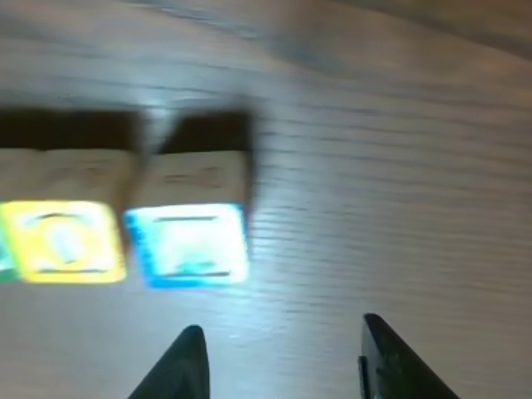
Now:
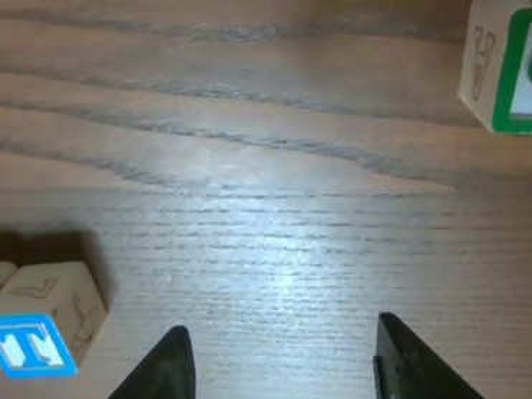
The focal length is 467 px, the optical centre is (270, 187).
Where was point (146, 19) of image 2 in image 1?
out of view
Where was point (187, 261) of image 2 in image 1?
[348, 169]
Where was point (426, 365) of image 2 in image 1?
on the gripper
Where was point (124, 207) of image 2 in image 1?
[295, 93]
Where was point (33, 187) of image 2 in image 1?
[186, 54]
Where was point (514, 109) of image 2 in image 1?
out of view
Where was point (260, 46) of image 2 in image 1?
out of view
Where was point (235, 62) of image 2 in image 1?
out of view
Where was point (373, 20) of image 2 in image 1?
out of view
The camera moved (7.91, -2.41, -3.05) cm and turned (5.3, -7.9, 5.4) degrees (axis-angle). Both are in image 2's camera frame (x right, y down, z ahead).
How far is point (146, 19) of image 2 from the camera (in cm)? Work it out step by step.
Match in image 1: out of view, so can't triangulate
Depth by eye ≈ 14.0 cm
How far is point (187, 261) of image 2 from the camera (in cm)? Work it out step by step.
Match in image 1: (348, 169)
Lens distortion: small
Corrected for the turn = (348, 169) rotated by (-5.3, 7.9, -5.4) degrees = (416, 202)
Parallax in x = 416 − 187 = 229 px
Pixels from centre = 416 − 270 = 146 px
Depth = (focal length × move right − pixels from centre × move ahead) / parallax = (467 × 7.91 − 146 × (-3.05)) / 229 = (3693.97 − (-445.3)) / 229 = 4139.27 / 229 = 18.1 cm
